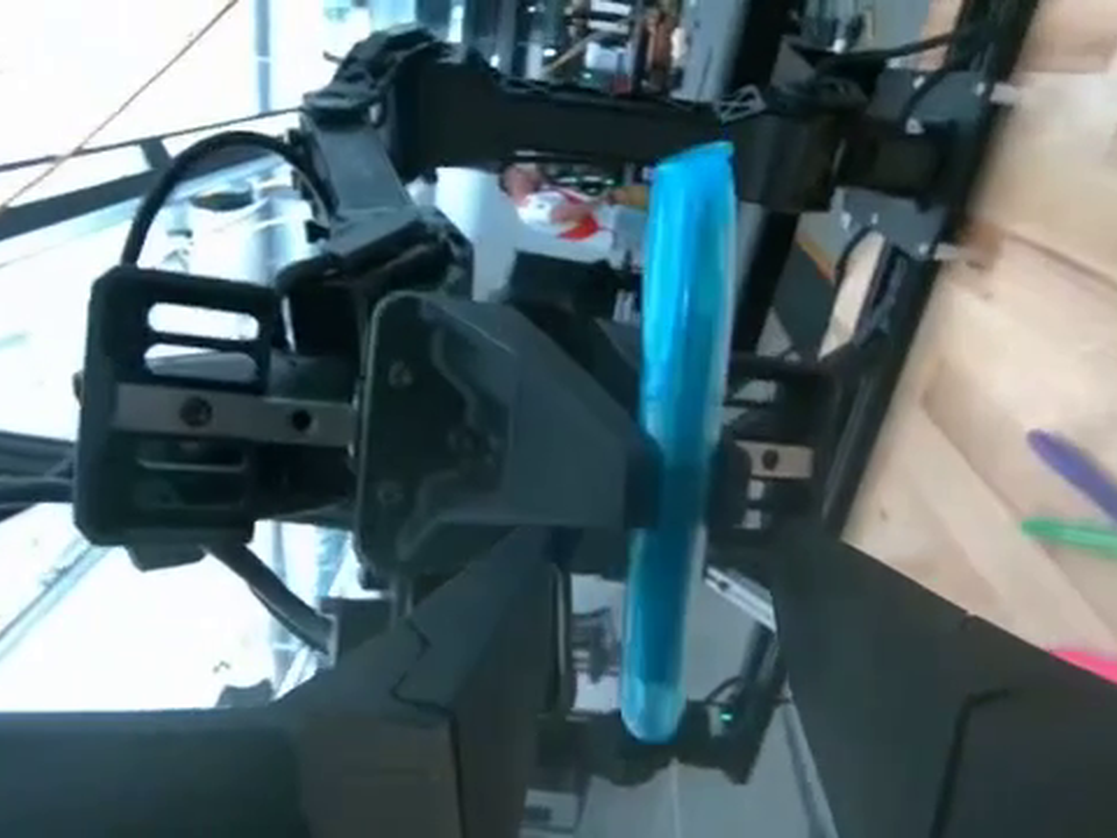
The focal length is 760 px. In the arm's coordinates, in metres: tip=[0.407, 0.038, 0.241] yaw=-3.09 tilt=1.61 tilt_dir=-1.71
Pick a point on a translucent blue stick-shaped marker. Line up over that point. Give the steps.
Translucent blue stick-shaped marker: at (692, 199)
Spot straight below the gripper: (668, 552)
Offset right in the image ≈ 0.049 m
Offset up in the image ≈ -0.002 m
Image right, in the arm's axes = (cos(yaw), sin(yaw)) = (cos(-3.09), sin(-3.09)) = (-0.999, -0.052)
Image up, in the arm's axes = (-sin(yaw), cos(yaw)) = (0.052, -0.999)
Move = offset right * image right + offset up * image up = 0.049 * (-0.999, -0.052) + (-0.002) * (0.052, -0.999) = (-0.049, -0.001) m
New position = tip + move = (0.407, 0.038) + (-0.049, -0.001) = (0.358, 0.037) m
Distance to move = sqrt((-0.049)^2 + (-0.001)^2) = 0.049 m
Lined up already (within 0.02 m)? 0.049 >= 0.02, so no
